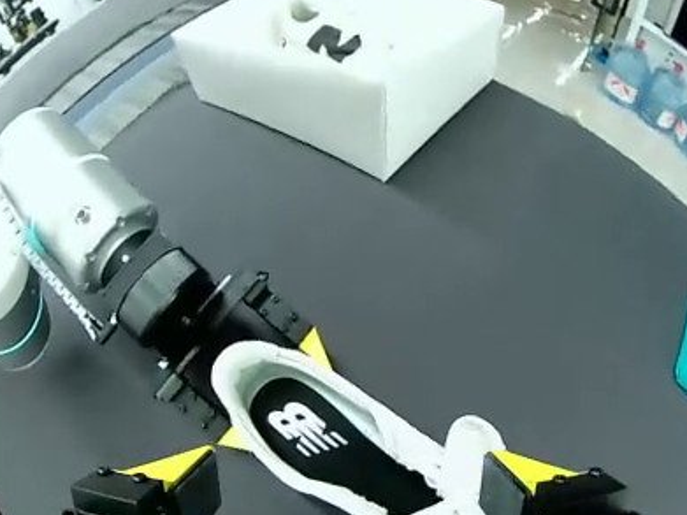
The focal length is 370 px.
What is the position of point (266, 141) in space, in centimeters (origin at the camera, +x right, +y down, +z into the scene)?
(-10.4, -16.1, 48.1)

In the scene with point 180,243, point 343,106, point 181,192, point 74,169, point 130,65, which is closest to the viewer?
point 74,169

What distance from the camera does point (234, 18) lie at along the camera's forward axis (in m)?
0.495

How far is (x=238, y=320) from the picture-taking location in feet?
0.944

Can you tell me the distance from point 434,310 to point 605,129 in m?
1.995

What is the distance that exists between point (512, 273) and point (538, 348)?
0.272ft

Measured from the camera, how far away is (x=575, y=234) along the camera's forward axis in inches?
14.62

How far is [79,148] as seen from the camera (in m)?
0.257

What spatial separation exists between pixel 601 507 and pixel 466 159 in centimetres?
43.2

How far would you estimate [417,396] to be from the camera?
0.302m

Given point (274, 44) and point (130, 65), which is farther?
point (130, 65)

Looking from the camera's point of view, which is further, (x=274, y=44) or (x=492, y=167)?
(x=274, y=44)

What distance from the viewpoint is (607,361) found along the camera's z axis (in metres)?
0.296

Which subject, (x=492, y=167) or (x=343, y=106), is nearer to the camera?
(x=343, y=106)

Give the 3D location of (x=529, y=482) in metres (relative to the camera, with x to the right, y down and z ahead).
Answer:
(0.050, 0.058, 0.075)

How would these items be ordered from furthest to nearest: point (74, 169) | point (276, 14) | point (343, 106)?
point (276, 14)
point (343, 106)
point (74, 169)

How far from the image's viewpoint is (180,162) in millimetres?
486

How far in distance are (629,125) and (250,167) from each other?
7.405 ft

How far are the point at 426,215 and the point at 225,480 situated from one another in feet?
1.104

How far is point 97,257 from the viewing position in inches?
9.29

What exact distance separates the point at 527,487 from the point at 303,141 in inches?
18.07

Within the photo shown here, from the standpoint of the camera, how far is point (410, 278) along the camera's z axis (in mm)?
360

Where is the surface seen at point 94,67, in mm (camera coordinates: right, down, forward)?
(-734, -608, 814)
